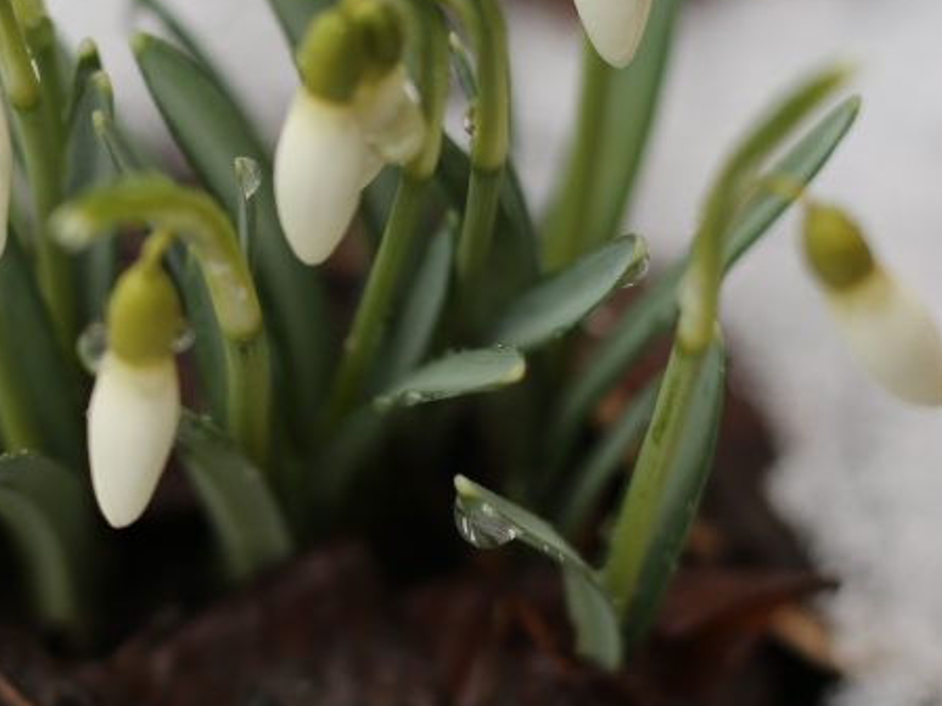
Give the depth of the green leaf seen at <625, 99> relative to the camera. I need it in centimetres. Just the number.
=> 30.0
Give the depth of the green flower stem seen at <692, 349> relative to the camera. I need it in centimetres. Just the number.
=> 25.7
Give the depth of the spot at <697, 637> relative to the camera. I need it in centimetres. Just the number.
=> 30.0
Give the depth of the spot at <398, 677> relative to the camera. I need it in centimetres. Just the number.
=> 29.1
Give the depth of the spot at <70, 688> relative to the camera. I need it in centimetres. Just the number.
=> 29.1
